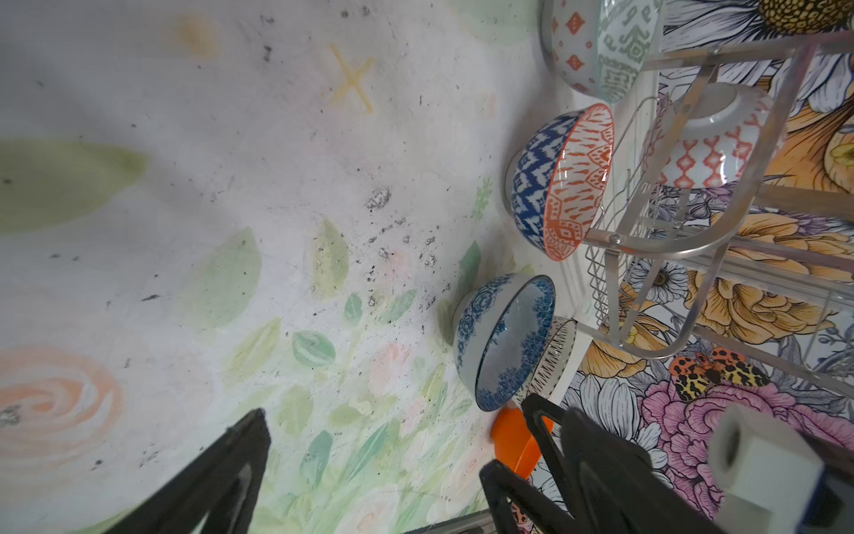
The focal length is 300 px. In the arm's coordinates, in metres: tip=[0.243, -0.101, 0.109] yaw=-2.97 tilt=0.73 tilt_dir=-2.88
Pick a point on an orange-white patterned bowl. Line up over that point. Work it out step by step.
Orange-white patterned bowl: at (707, 138)
Going straight down, the gripper lands at: (289, 299)
Error right in the image: about 0.377 m
Error up in the image: about 0.068 m
Image right, in the arm's axes = (cos(yaw), sin(yaw)) = (cos(-2.97), sin(-2.97)) = (-0.985, -0.171)
Image up, in the arm's axes = (-sin(yaw), cos(yaw)) = (0.171, -0.985)
Move = error right * image right + error up * image up = 0.377 * (-0.985, -0.171) + 0.068 * (0.171, -0.985) = (-0.360, -0.131) m
New position = tip + move = (0.243, -0.101) + (-0.360, -0.131) = (-0.117, -0.232) m
Length of the move = sqrt((-0.360)^2 + (-0.131)^2) = 0.383 m
Already lined up (within 0.02 m)? 0.383 >= 0.02, so no
